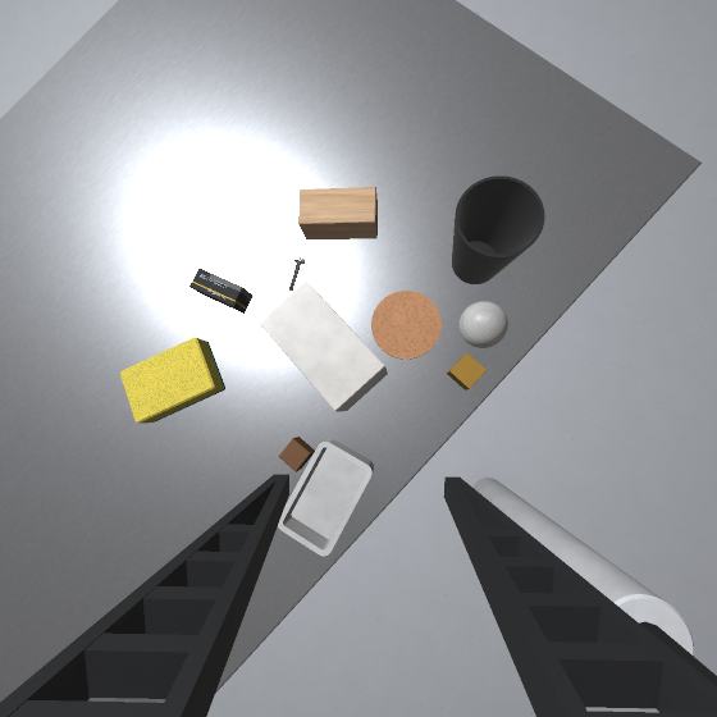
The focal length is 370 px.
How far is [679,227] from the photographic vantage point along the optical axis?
42.67 inches

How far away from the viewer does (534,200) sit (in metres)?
0.359

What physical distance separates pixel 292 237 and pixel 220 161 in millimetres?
159

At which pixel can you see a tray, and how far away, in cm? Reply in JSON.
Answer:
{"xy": [325, 496], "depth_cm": 44.6}

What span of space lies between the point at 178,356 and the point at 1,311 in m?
0.302

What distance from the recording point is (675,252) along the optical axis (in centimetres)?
107.5

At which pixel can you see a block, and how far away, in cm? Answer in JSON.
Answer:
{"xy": [296, 453], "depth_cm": 43.2}

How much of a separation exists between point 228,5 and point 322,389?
61.3 cm

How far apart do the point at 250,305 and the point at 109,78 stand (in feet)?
1.417

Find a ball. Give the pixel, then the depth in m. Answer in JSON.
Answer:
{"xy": [483, 324], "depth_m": 0.405}

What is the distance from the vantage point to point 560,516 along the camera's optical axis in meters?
1.013

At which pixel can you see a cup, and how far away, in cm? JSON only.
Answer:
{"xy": [494, 227], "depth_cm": 43.2}

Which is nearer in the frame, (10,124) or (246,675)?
(10,124)

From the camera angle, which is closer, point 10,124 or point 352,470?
point 352,470

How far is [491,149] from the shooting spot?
1.597 feet

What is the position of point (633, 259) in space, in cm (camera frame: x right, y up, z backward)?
(79.9, 28.9, -108.5)

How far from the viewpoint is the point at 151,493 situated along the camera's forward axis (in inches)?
18.59

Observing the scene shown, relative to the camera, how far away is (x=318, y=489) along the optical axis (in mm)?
448

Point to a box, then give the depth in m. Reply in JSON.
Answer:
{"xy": [324, 348], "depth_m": 0.384}

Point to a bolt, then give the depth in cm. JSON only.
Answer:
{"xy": [298, 264], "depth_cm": 48.3}

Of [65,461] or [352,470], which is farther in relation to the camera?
[65,461]

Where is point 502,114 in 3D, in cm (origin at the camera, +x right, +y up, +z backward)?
(19.0, 32.2, -49.2)

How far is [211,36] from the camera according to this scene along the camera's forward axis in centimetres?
55.7
